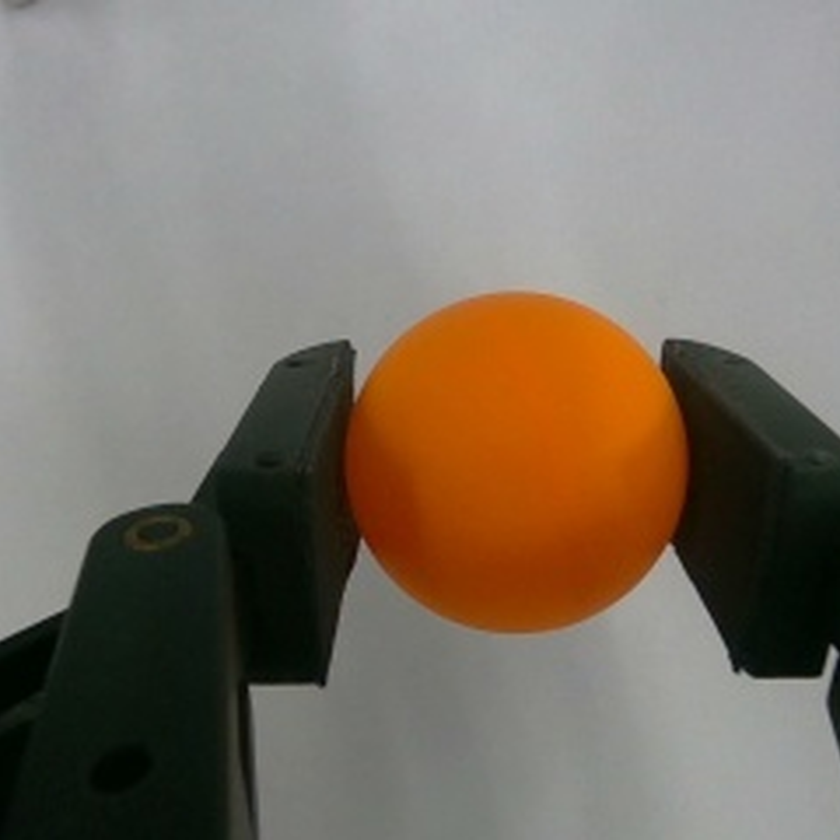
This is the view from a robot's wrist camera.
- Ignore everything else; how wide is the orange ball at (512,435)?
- 0.042m
